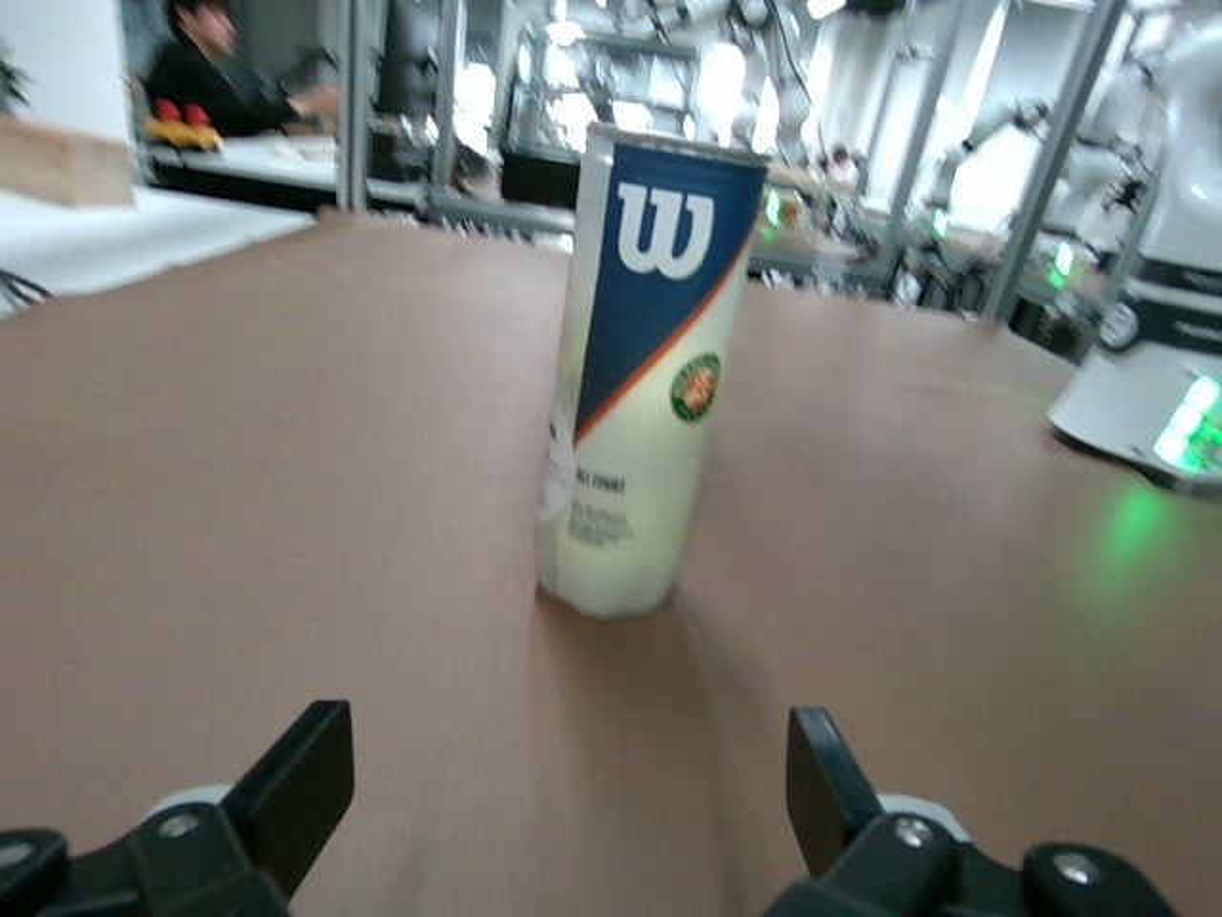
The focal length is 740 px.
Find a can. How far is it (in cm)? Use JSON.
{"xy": [669, 205], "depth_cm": 27.0}
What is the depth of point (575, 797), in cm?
25.1
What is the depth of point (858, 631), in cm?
37.0
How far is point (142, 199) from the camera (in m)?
1.191
